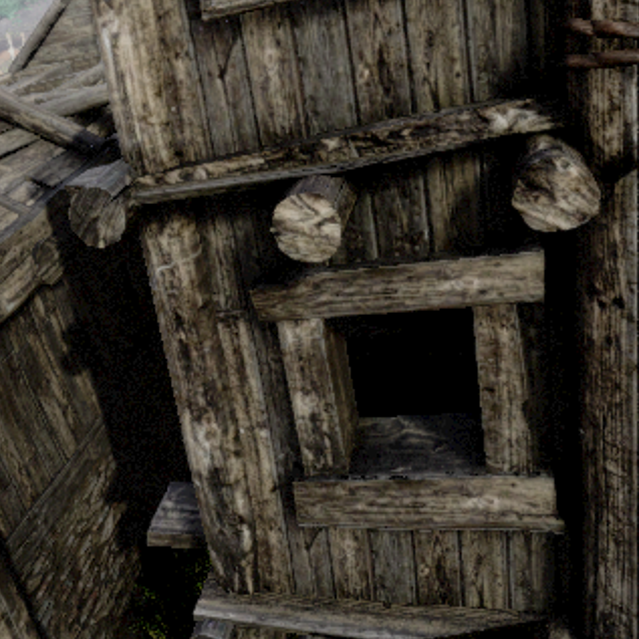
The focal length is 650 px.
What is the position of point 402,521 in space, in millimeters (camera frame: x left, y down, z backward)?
(-416, 1040, -3851)

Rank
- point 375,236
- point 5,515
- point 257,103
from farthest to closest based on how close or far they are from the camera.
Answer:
point 5,515 > point 375,236 > point 257,103

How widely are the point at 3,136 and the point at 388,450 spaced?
7575 millimetres

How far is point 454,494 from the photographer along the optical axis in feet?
12.2

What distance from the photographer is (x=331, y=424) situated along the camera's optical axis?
3.65m

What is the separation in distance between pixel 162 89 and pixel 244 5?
601 mm

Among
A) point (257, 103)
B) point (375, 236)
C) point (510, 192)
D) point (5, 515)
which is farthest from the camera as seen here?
point (5, 515)

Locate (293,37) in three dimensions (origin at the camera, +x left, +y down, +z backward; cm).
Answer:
(11, -125, -270)

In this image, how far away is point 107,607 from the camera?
9155mm

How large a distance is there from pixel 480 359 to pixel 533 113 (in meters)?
1.21

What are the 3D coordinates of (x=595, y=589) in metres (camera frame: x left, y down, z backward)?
(-1.31, 1.26, -3.69)

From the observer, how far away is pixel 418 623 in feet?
13.6

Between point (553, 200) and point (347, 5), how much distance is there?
3.76 feet

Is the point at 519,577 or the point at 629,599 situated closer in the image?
the point at 629,599

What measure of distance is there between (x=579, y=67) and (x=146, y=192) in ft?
6.24

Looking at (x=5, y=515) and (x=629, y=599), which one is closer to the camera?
(x=629, y=599)

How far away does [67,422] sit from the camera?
8.23m

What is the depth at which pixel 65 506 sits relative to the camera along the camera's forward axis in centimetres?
816

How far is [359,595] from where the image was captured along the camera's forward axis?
431 cm

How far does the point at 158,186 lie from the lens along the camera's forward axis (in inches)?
120

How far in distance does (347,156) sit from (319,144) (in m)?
0.14

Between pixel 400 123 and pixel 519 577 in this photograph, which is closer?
pixel 400 123

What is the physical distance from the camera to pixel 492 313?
3162 mm
